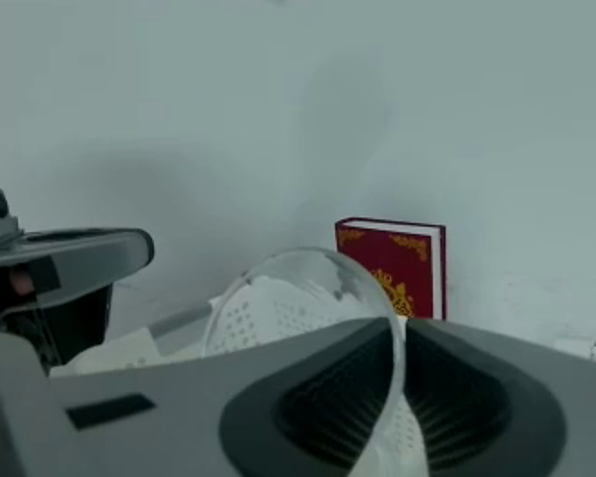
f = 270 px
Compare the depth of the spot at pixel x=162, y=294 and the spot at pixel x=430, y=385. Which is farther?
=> the spot at pixel x=162, y=294
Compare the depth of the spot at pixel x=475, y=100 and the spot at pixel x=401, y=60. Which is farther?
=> the spot at pixel x=401, y=60
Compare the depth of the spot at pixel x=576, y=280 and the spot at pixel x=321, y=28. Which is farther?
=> the spot at pixel x=321, y=28
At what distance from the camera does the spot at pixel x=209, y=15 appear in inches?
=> roughly 19.3 in
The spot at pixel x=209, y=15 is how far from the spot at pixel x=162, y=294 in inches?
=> roughly 22.3 in
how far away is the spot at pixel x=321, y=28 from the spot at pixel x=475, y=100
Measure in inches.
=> roughly 14.9 in
